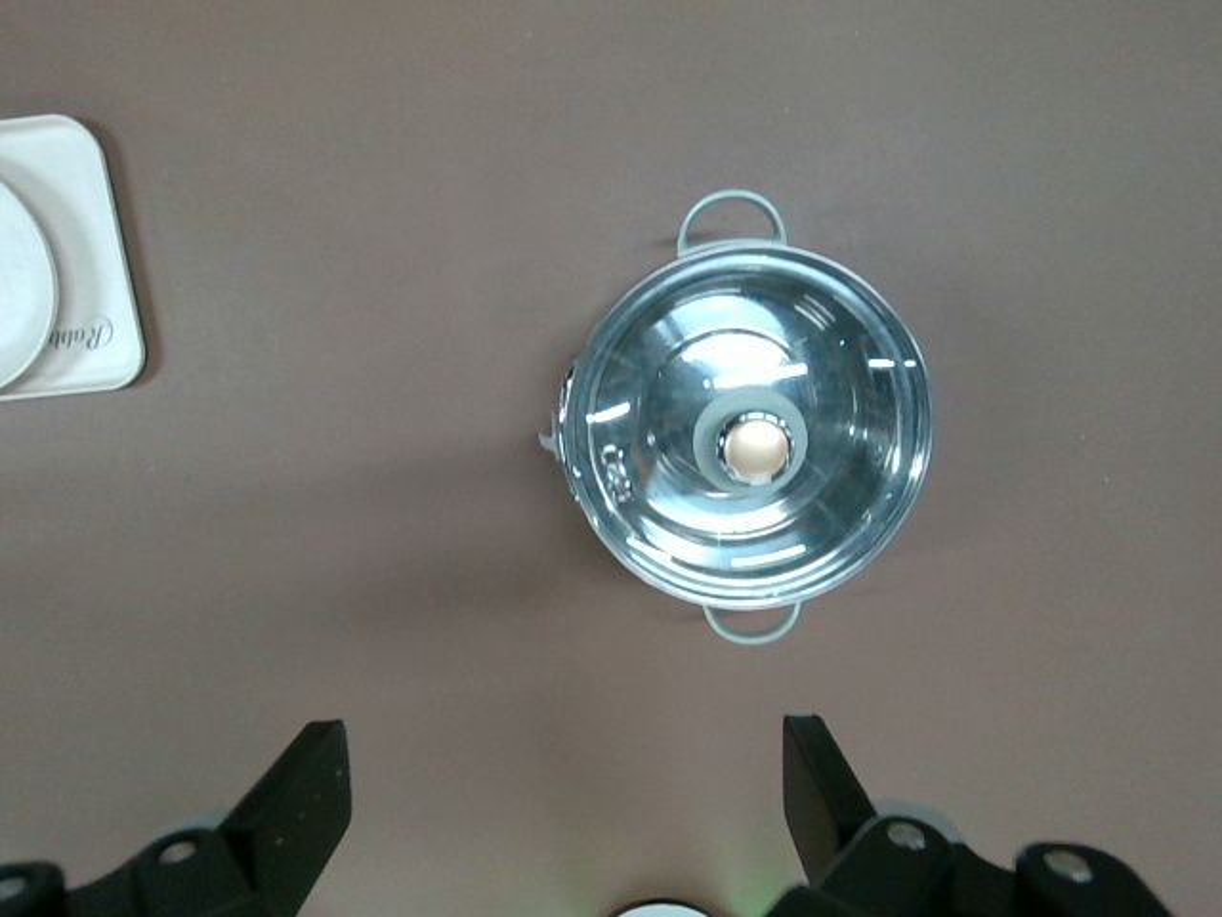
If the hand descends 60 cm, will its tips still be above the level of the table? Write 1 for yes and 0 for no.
0

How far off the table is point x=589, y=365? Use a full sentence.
Point x=589, y=365 is 11.6 cm above the table.

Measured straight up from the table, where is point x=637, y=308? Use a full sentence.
Point x=637, y=308 is 11.6 cm above the table.

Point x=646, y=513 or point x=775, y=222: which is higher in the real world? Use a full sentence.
The one that's higher is point x=646, y=513.

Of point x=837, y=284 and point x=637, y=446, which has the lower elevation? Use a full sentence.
Of point x=837, y=284 and point x=637, y=446, point x=637, y=446 is lower.

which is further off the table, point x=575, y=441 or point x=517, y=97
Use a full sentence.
The one that's higher is point x=575, y=441.

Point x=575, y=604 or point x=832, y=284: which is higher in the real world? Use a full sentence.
Of point x=575, y=604 and point x=832, y=284, point x=832, y=284 is higher.

